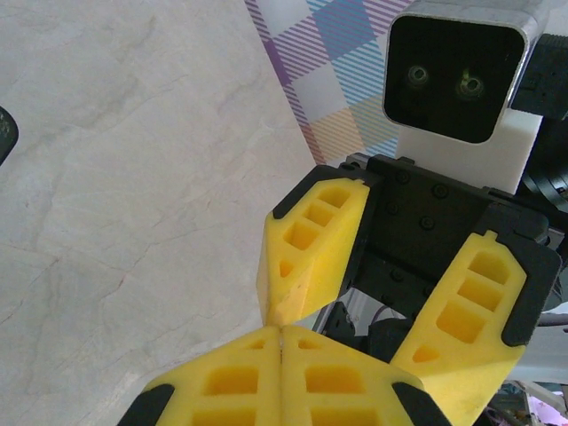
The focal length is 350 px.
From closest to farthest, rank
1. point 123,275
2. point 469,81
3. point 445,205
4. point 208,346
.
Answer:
point 469,81 < point 445,205 < point 123,275 < point 208,346

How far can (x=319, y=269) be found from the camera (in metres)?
0.121

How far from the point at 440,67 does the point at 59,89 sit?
0.981ft

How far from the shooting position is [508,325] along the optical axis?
0.304 ft

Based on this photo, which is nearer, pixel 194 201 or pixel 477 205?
pixel 477 205

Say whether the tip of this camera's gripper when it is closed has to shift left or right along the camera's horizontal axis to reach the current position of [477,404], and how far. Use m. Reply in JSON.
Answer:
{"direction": "right", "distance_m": 0.052}

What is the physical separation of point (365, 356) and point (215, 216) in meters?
0.348

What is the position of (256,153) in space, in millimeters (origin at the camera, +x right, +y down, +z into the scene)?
(-32, -89, 508)

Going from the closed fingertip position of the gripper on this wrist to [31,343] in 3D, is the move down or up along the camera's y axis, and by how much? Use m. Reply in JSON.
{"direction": "down", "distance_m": 0.052}

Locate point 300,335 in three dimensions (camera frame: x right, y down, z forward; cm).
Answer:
(0.5, 2.9, 8.3)

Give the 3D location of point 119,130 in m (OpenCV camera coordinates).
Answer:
(-0.151, -0.079, 0.327)

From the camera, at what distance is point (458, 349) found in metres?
0.090

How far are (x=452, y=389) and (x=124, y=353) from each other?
267 millimetres

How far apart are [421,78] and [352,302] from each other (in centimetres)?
57.5

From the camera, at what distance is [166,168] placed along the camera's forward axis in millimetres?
363

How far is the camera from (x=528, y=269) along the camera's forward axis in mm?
104

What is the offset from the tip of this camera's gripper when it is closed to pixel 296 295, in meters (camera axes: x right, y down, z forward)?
(0.005, -0.008, 0.021)

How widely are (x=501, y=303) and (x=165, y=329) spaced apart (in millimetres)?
288

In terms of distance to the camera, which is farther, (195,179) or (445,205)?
(195,179)

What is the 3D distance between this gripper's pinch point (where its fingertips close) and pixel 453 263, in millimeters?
59

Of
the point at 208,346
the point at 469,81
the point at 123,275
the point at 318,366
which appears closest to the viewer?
the point at 318,366

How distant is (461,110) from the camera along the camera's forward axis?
120mm

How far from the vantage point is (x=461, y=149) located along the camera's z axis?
0.468ft

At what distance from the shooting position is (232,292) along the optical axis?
0.401 meters

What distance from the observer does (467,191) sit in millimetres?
134

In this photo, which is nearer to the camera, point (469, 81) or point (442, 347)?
point (442, 347)

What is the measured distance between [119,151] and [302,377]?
31.2 cm
